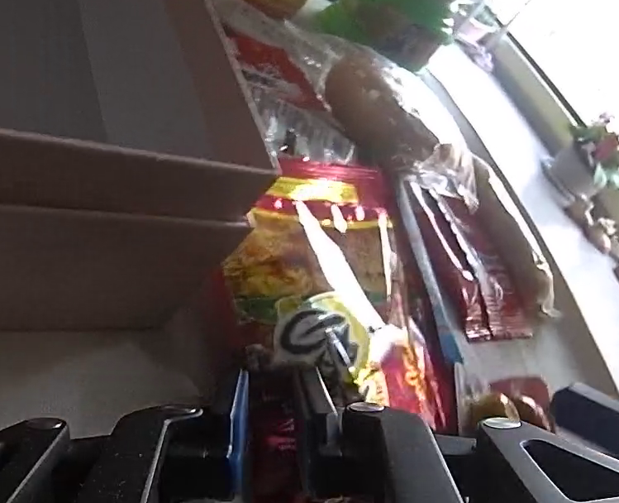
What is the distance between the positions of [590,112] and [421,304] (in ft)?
9.58

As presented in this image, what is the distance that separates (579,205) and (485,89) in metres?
0.74

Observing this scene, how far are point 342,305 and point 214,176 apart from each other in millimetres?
73

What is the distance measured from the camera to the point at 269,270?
0.17 metres

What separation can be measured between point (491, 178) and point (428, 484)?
290 mm

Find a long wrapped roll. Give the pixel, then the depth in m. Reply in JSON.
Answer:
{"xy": [497, 223], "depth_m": 0.335}

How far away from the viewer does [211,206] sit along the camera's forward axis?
0.13m

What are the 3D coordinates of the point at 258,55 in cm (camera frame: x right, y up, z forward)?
(-2.4, 9.3, 28.5)

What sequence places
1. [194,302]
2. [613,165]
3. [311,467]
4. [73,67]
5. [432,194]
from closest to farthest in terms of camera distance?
[311,467]
[194,302]
[73,67]
[432,194]
[613,165]

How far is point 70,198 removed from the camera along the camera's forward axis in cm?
10.8

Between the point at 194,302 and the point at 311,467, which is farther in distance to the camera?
the point at 194,302

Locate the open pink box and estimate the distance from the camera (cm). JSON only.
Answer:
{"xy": [174, 182], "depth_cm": 11.6}

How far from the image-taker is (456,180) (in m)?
0.33

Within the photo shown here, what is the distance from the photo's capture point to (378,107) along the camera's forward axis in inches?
11.44

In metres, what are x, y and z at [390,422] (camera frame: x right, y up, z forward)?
(0.014, -0.028, 0.099)

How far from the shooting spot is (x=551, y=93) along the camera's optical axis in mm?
2808

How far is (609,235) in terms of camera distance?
7.933 ft

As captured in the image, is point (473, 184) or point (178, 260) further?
point (473, 184)

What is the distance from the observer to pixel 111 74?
0.20 m
